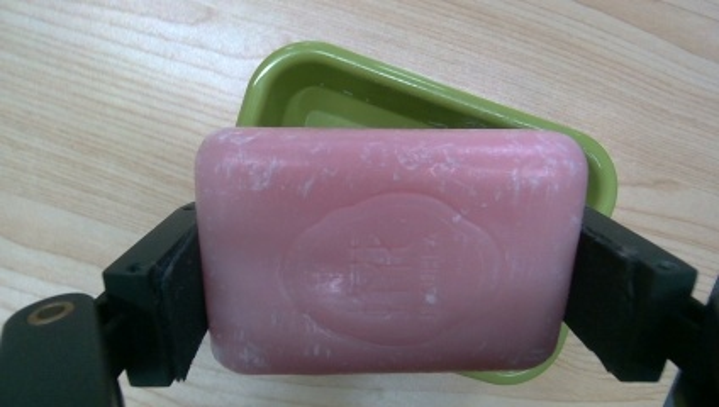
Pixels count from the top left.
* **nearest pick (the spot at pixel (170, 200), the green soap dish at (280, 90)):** the green soap dish at (280, 90)
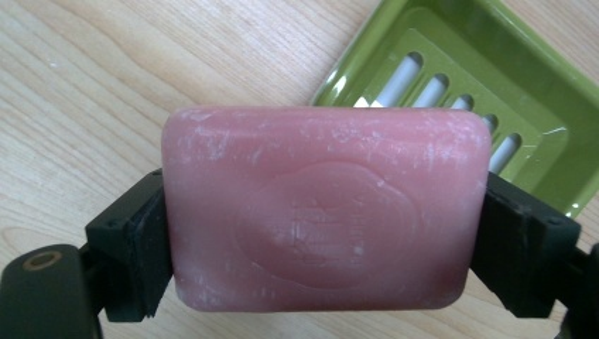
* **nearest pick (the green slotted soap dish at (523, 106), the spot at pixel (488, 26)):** the spot at pixel (488, 26)
